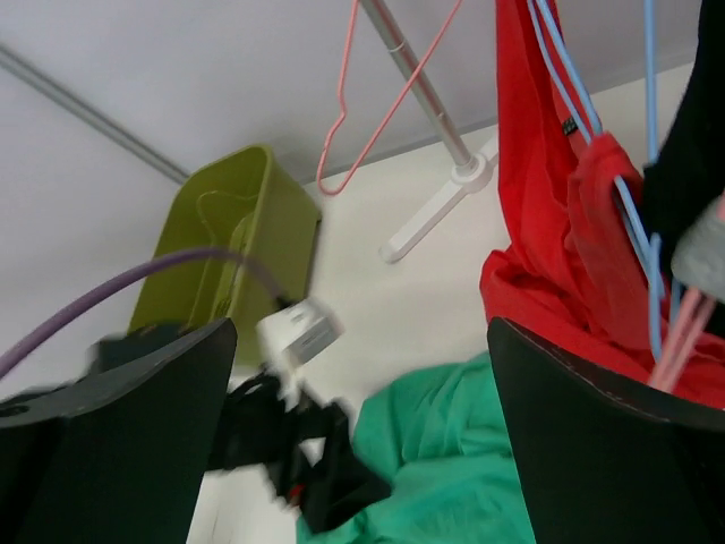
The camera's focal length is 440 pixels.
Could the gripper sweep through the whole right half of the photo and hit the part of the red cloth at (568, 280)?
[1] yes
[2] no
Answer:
[1] yes
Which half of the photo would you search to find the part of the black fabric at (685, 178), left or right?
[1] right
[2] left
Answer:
[1] right
